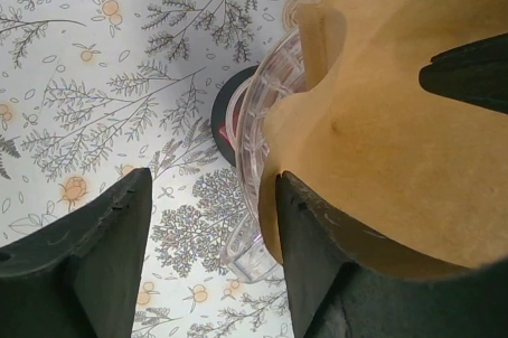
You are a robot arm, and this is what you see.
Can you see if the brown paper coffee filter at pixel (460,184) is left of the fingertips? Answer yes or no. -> No
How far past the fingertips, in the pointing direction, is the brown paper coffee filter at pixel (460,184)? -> 0.3 inches
